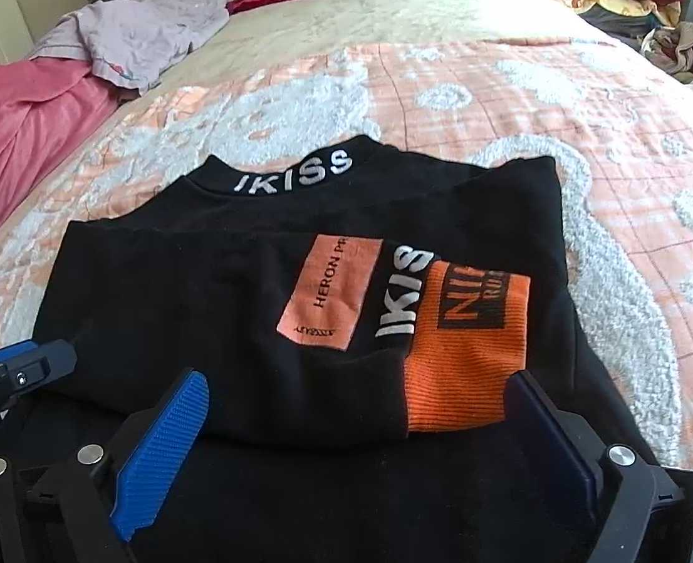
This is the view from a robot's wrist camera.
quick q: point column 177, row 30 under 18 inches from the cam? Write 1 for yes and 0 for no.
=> 0
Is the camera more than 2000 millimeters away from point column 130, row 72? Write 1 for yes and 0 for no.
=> 0
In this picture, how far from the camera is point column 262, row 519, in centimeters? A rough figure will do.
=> ~14 centimeters
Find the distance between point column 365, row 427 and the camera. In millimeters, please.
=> ~146 millimeters
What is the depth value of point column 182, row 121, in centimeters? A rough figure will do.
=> ~46 centimeters
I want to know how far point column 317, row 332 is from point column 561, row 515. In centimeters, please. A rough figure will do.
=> ~15 centimeters
